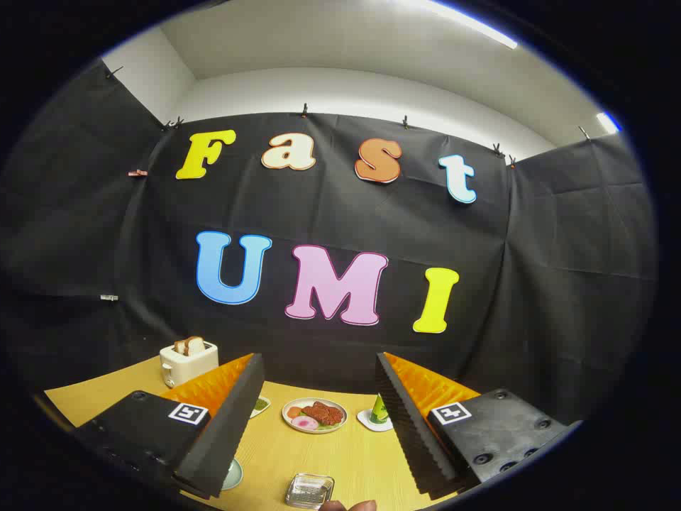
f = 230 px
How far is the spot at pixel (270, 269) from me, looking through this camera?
83.8 cm
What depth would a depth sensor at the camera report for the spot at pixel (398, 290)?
84.1 cm
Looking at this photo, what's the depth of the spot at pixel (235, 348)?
81.1 cm
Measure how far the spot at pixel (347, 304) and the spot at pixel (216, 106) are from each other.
140.3 cm
